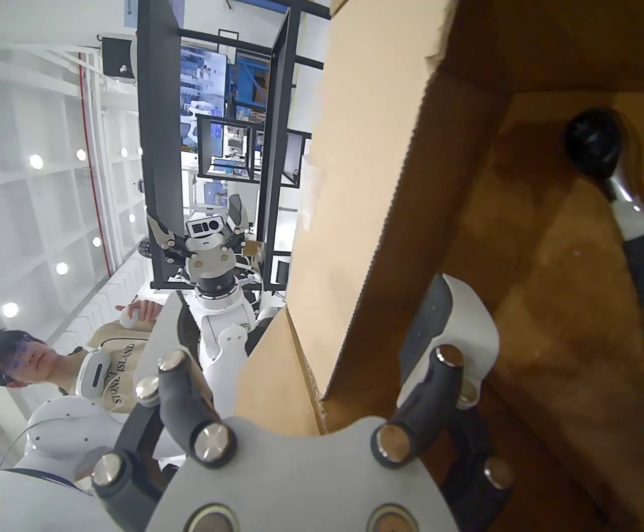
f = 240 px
[INFO] the surface at x=558, y=353 depth from viewpoint: 16 cm
[INFO] farther from lens, the surface at x=551, y=364 or the surface at x=166, y=55: the surface at x=166, y=55
[INFO] the surface at x=449, y=351 distance from lens: 7 cm
[INFO] line length the surface at x=434, y=375 to the surface at x=449, y=351: 1 cm
[INFO] depth to the surface at x=434, y=375: 7 cm
[INFO] distance from camera to the surface at x=466, y=364: 8 cm
[INFO] real distance the surface at x=551, y=364 to the surface at x=166, y=55: 99 cm
